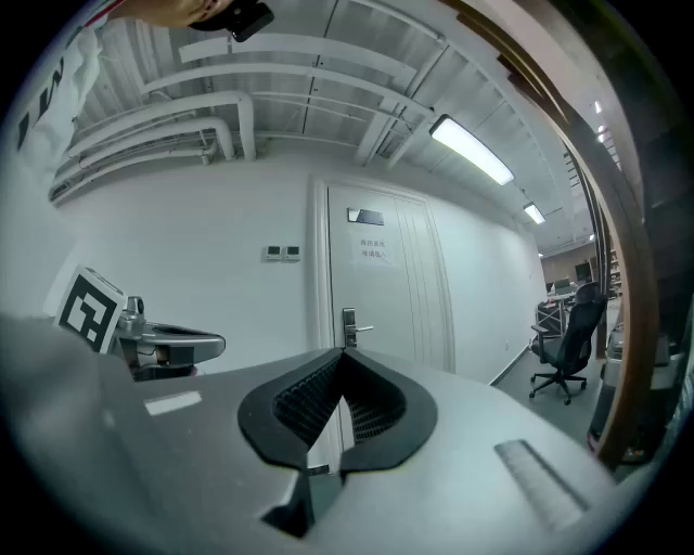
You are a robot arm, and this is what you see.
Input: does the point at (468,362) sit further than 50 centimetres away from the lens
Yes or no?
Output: Yes.
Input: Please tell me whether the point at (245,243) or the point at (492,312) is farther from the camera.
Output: point at (492,312)
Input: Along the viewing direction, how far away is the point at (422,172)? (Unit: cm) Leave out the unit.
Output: 149.6
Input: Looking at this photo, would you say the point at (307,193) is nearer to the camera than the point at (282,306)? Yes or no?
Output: No.
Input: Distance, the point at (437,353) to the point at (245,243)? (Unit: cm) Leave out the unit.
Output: 151.9
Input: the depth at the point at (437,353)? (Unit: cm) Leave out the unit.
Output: 108.5
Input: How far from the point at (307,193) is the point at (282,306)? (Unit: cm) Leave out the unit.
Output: 75.1
